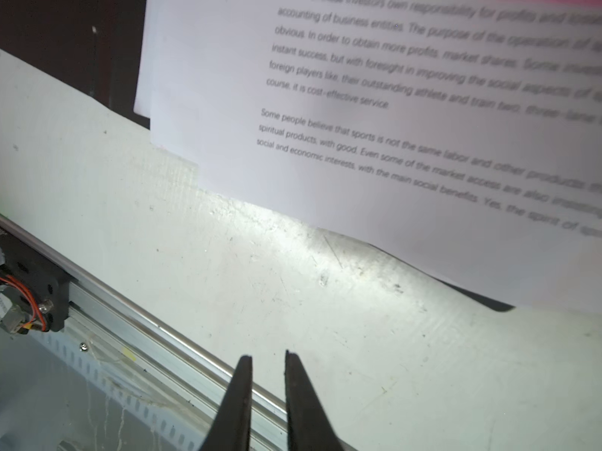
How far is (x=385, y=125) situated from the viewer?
0.119 m

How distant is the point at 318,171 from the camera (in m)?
0.131

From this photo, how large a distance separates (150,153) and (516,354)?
227mm

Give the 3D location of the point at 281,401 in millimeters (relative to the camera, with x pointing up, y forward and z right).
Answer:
(-124, 190, -16)

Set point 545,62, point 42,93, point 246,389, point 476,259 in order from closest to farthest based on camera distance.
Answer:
point 246,389 < point 545,62 < point 476,259 < point 42,93

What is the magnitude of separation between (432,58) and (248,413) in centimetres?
13.7

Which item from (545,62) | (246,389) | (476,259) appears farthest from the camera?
(476,259)

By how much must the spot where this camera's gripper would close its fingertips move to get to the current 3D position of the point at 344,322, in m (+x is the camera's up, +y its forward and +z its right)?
(-0.005, 0.064, 0.039)

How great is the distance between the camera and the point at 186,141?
0.462ft

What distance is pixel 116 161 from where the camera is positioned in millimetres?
157

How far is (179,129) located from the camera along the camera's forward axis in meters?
0.139

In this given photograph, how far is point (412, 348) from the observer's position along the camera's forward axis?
153 millimetres

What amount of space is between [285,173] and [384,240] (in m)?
0.061

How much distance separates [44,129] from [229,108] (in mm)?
154

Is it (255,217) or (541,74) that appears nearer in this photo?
(541,74)

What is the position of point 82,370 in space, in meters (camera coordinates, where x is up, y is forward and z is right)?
(-0.144, 0.238, -0.231)

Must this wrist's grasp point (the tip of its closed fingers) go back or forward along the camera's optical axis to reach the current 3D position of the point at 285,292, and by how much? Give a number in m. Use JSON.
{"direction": "forward", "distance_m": 0.067}

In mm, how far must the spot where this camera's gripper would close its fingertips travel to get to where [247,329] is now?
88

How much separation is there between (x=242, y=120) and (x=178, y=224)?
79mm

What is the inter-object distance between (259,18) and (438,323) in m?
0.169

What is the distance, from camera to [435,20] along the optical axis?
10.5cm

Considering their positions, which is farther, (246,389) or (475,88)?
(475,88)

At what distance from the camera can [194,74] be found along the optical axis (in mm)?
128

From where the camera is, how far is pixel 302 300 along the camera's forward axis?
0.523 ft

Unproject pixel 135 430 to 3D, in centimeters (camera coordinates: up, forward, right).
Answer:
(-20.5, 24.8, -17.6)

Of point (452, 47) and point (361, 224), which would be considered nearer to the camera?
point (452, 47)

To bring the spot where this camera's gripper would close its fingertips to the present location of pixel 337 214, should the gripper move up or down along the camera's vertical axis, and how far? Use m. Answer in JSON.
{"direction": "up", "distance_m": 0.056}
